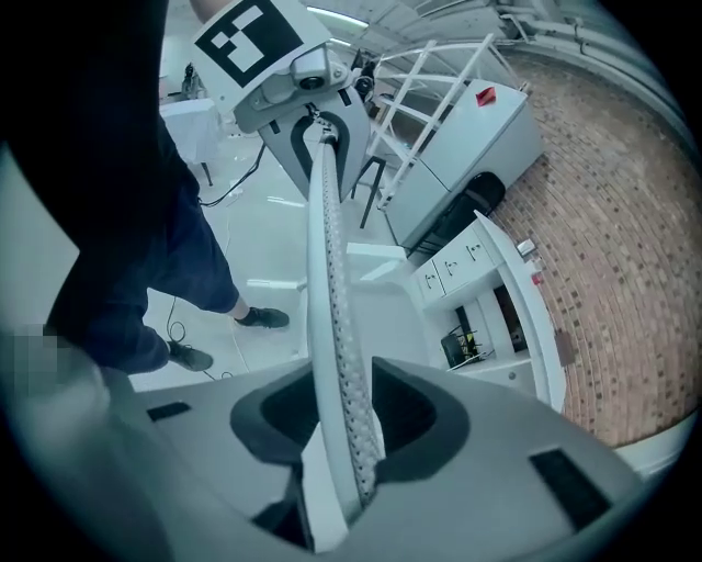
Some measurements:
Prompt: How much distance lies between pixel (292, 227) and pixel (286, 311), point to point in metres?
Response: ~0.626 m

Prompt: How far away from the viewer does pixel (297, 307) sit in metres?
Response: ~0.891 m

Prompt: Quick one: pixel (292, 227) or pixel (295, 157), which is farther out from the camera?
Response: pixel (292, 227)

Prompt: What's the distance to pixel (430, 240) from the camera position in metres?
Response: ~1.300 m

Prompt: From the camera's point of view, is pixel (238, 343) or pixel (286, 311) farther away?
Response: pixel (286, 311)

